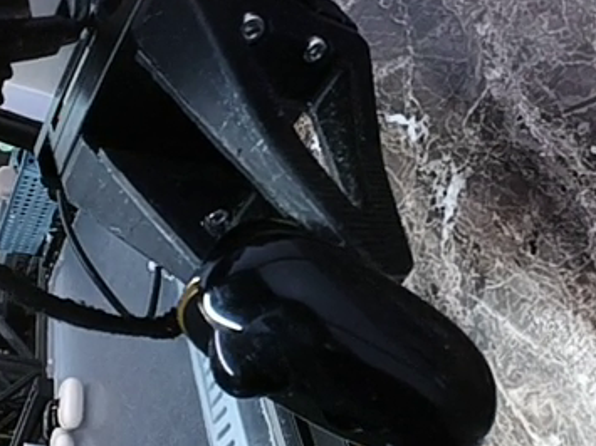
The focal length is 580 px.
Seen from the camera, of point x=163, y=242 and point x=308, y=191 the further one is point x=163, y=242.
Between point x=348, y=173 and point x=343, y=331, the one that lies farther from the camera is point x=348, y=173.
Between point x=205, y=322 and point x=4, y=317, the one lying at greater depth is point x=4, y=317.
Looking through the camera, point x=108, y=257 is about 581 millimetres away.
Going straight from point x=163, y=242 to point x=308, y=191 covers 39 millimetres.
